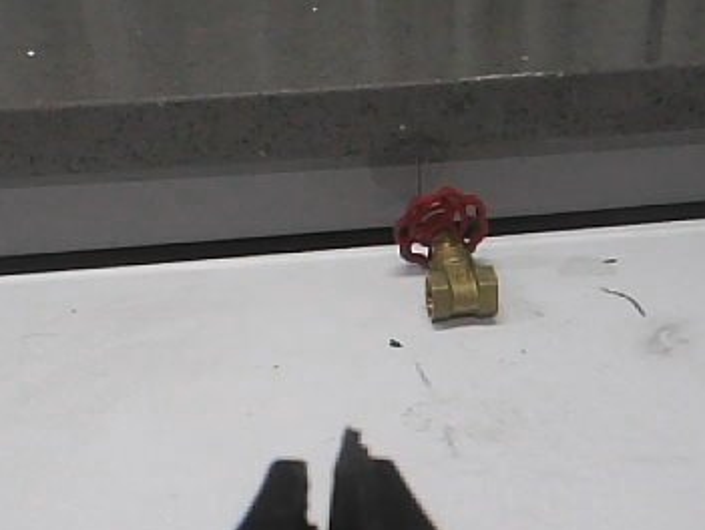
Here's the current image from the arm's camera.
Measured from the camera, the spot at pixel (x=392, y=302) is 20.6 inches away.
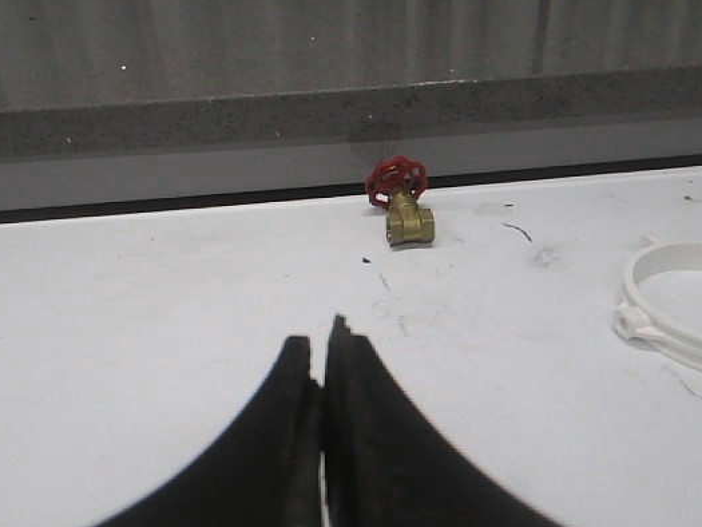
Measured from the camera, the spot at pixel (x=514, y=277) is 18.2 inches away.
